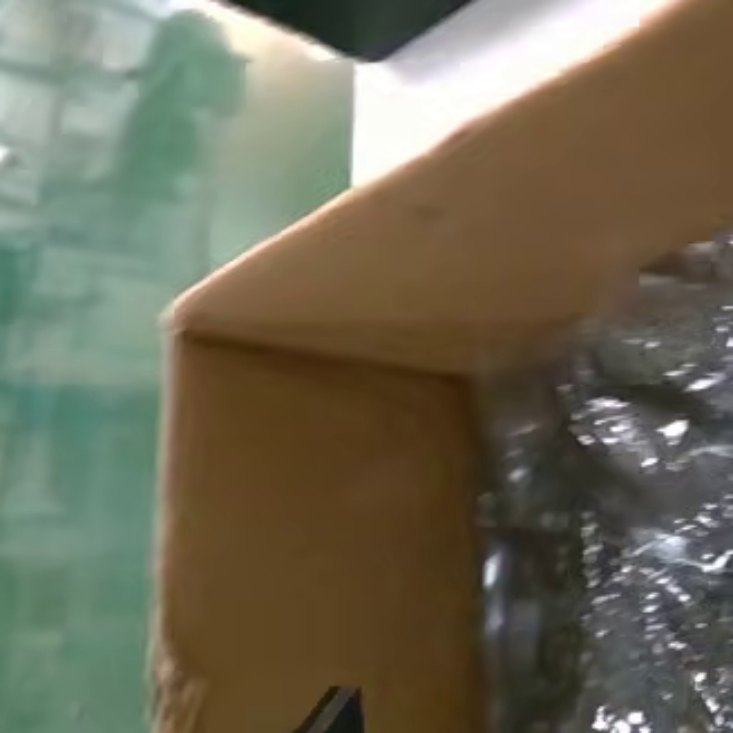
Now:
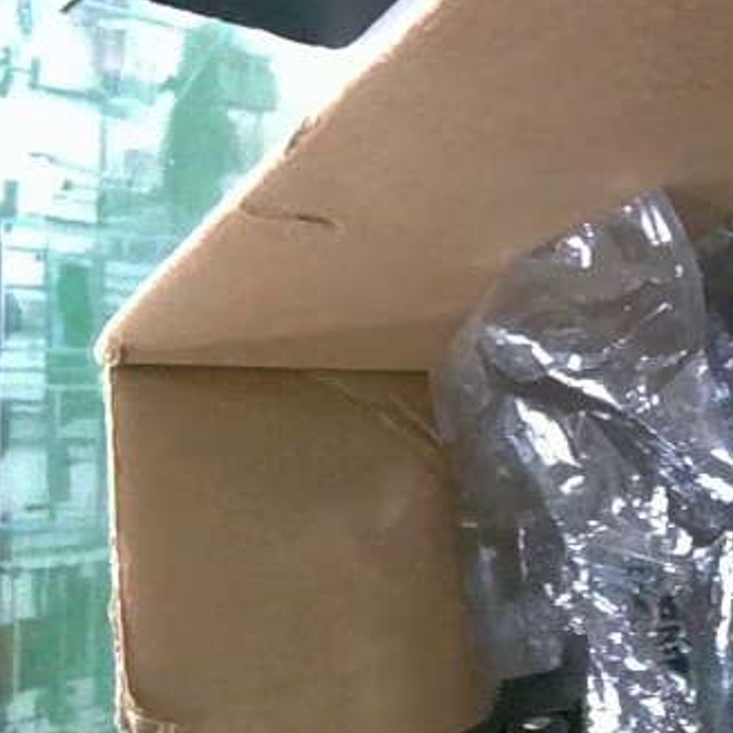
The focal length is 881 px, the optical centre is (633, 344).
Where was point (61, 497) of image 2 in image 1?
out of view
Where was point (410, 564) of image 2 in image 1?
[425, 555]
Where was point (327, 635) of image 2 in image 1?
[346, 614]
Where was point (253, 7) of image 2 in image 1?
[299, 14]
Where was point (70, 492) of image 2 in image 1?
out of view
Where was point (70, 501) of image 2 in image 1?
out of view
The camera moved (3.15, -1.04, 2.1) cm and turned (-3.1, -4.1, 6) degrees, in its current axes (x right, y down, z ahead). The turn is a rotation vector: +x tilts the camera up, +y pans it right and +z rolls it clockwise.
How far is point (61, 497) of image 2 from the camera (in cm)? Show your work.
Same point in image 1: out of view, so can't triangulate
Depth ≈ 395.8 cm
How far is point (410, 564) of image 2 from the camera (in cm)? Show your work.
Same point in image 1: (425, 555)
Lens distortion: small
Without the rotation = (425, 555) rotated by (3.1, 4.1, -6) degrees = (513, 520)
Disparity in x = 513 − 410 = 103 px
Pixels from centre = 513 − 633 = -120 px
Depth = (focal length × move right − pixels from centre × move ahead) / disparity = (881 × 3.15 − (-120) × 2.1) / 103 = (2775.15 − (-252)) / 103 = 3027.15 / 103 = 29.4 cm
